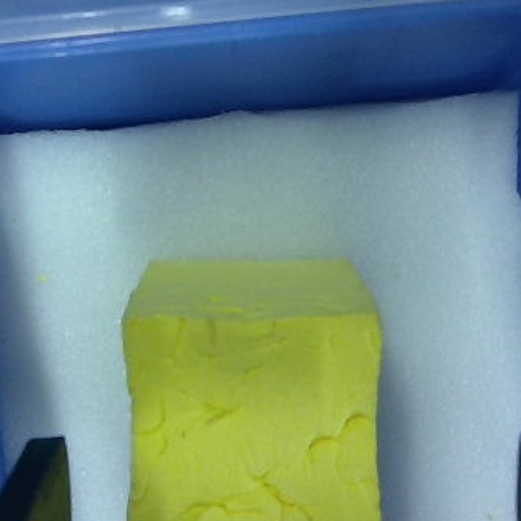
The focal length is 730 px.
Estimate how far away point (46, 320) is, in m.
0.229
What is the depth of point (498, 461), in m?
0.231
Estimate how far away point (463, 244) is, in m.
0.224
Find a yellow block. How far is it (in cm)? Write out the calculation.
Location: (252, 404)
Endpoints: (130, 406), (376, 406)
Size in pixels = 376 - 130 = 246 px
True size ≈ 5.7 cm
Depth = focal length × true size / size in pixels = 730 × 5.7 / 246 = 16.9 cm
